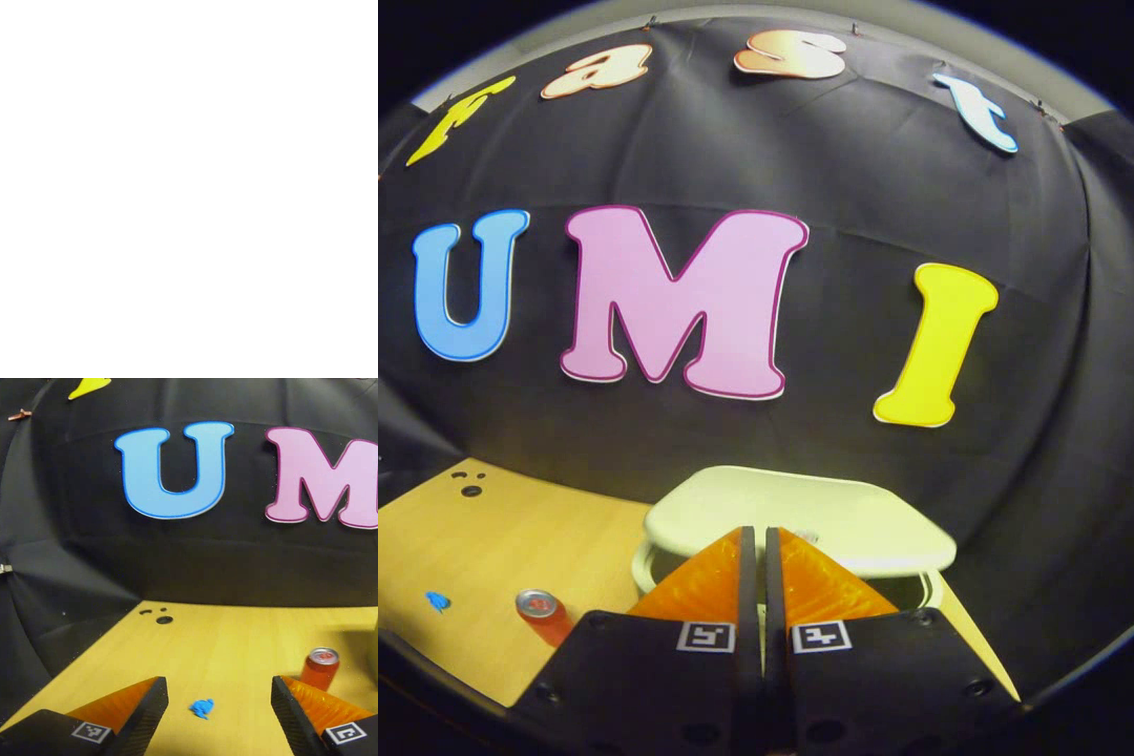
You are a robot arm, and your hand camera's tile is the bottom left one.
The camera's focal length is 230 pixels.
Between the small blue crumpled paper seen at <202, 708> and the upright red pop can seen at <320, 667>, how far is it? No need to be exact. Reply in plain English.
The small blue crumpled paper seen at <202, 708> lies at a distance from the upright red pop can seen at <320, 667> of about 22 centimeters.
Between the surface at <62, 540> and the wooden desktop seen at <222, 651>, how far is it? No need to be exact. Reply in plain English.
The surface at <62, 540> lies at a distance from the wooden desktop seen at <222, 651> of about 69 centimeters.
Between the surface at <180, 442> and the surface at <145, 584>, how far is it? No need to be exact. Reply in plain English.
The surface at <180, 442> lies at a distance from the surface at <145, 584> of about 53 centimeters.
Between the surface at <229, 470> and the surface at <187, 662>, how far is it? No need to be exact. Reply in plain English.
The surface at <229, 470> lies at a distance from the surface at <187, 662> of about 55 centimeters.
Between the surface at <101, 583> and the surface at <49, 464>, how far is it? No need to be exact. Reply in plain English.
The surface at <101, 583> lies at a distance from the surface at <49, 464> of about 56 centimeters.
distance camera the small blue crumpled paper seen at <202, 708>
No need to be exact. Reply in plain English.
From the lens, the small blue crumpled paper seen at <202, 708> is about 32 centimeters away.
